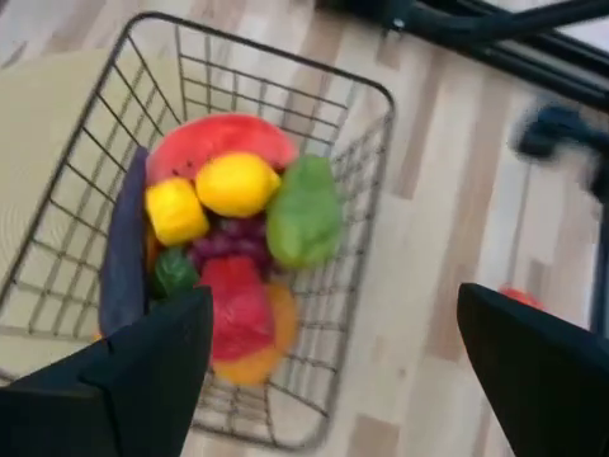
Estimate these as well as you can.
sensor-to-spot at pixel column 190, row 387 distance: 88 millimeters
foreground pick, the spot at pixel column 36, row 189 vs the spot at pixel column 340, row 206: the spot at pixel column 340, row 206
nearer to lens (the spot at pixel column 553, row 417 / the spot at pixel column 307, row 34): the spot at pixel column 553, row 417
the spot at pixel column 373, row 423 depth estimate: 388 millimeters
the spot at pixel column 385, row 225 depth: 442 millimeters
